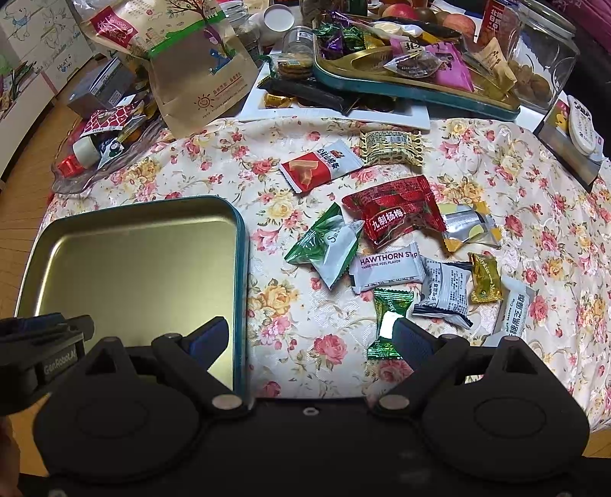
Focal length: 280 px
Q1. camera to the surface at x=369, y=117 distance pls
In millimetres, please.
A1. Approximately 291 millimetres

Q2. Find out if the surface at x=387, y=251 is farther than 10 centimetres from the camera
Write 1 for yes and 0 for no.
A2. 1

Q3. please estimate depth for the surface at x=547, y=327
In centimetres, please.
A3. Approximately 20 centimetres

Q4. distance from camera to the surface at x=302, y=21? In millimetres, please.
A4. Approximately 355 millimetres

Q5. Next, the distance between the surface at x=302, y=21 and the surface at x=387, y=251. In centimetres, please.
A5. Approximately 40 centimetres

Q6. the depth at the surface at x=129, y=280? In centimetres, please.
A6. Approximately 25 centimetres

